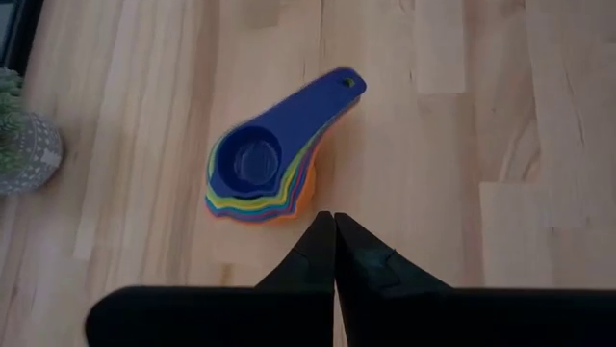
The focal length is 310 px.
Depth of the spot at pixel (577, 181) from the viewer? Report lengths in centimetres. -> 23.6 cm
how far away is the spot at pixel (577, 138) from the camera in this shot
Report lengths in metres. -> 0.242 m
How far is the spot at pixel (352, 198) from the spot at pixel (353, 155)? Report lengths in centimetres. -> 3.8 cm
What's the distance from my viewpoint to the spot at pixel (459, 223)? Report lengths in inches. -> 9.8 in
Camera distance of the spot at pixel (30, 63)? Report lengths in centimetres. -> 40.0 cm
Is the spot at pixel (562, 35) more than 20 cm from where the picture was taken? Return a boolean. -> true
